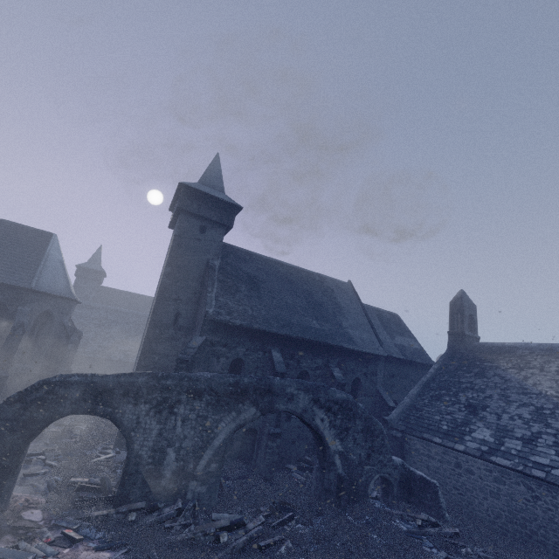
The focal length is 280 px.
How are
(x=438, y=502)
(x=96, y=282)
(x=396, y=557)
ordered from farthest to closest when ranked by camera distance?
1. (x=96, y=282)
2. (x=438, y=502)
3. (x=396, y=557)

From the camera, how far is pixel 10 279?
17859mm

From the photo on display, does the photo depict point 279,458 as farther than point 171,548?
Yes

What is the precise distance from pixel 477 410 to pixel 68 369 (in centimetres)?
2827

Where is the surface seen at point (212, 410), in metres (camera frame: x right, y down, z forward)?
(-2.51, 4.90, 10.49)

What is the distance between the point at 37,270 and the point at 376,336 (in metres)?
24.7

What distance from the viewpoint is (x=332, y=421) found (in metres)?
12.3

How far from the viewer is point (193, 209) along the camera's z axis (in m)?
18.2

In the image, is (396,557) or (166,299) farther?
(166,299)

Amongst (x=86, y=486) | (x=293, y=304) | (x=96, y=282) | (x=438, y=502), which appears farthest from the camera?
(x=96, y=282)

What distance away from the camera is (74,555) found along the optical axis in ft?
23.4

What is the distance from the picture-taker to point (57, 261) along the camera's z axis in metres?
20.9

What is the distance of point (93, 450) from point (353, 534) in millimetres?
11935

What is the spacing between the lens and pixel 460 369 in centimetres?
1864

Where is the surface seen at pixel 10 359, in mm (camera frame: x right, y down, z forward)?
(-15795, 4700, 16438)

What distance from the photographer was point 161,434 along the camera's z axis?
31.7 feet

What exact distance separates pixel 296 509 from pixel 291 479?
8.96 ft

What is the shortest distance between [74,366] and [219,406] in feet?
91.4

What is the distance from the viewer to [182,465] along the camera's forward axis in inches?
384

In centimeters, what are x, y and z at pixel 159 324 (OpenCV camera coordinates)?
(-690, 258, 1605)

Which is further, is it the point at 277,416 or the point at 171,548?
the point at 277,416

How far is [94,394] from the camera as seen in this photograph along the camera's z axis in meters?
9.14

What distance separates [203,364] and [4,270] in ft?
49.9
